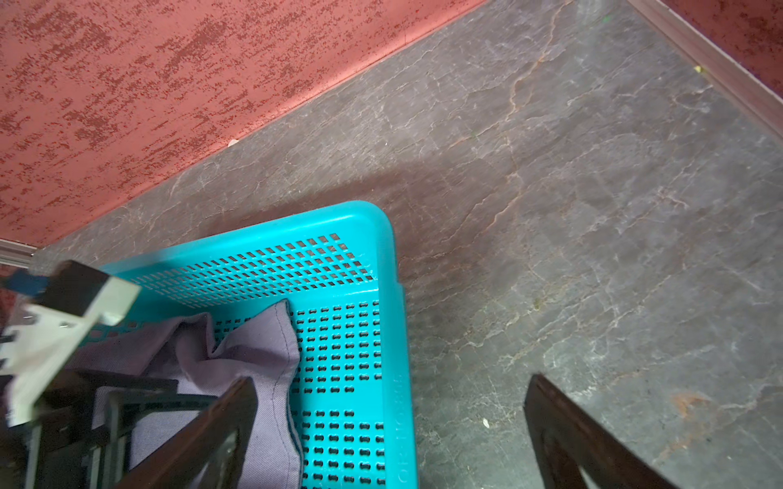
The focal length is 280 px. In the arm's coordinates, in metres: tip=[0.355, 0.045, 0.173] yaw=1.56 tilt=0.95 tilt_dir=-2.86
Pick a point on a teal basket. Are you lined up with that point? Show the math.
Teal basket: pixel (319, 258)
Going straight down, the gripper lands at: (458, 385)
Error right in the picture ≈ -0.104 m
Error up in the picture ≈ 0.096 m
Picture right, in the arm's axes = (cos(yaw), sin(yaw)) = (cos(1.56), sin(1.56)) = (0.011, 1.000)
Picture up, in the arm's axes = (-sin(yaw), cos(yaw)) = (-1.000, 0.011)
Move = error right * picture right + error up * picture up = -0.104 * (0.011, 1.000) + 0.096 * (-1.000, 0.011) = (-0.097, -0.103) m
Target = tip + move = (0.355, 0.045) + (-0.097, -0.103) = (0.258, -0.058) m
Distance to move = sqrt((-0.097)^2 + (-0.103)^2) = 0.141 m
Lined up (within 0.02 m)? 0.141 >= 0.02, so no
